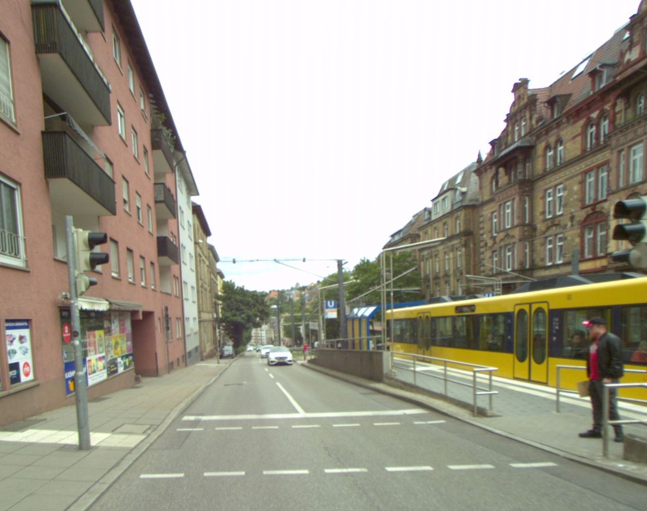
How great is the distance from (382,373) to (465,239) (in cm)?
4058

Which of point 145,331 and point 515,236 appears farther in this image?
point 515,236

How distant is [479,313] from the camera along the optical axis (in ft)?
50.8

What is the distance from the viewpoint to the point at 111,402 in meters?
11.0

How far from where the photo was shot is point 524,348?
42.5ft

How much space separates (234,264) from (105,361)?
9600 millimetres

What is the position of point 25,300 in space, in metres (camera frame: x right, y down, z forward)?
(-5.98, 0.80, 8.07)

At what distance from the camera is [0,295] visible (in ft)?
23.7

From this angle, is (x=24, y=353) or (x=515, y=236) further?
(x=515, y=236)

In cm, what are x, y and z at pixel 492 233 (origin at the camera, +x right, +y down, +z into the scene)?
(1579, -169, 4784)

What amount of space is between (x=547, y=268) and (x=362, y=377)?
90.7 feet

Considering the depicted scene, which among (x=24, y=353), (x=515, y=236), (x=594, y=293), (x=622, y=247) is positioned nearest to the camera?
(x=622, y=247)

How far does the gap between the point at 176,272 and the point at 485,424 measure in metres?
23.3

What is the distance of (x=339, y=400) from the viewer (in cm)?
1268

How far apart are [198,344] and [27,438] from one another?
31.9m

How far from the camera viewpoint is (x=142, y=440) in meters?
6.94

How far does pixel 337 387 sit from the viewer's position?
53.5 ft

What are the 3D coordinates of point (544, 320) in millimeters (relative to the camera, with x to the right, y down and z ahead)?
(5460, 1756, 12295)

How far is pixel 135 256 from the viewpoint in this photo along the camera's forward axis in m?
17.5

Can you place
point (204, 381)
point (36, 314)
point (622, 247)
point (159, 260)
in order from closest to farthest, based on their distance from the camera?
point (622, 247) → point (36, 314) → point (204, 381) → point (159, 260)

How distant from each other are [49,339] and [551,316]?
1206 cm

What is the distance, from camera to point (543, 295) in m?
12.6

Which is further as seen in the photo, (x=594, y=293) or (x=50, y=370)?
(x=594, y=293)
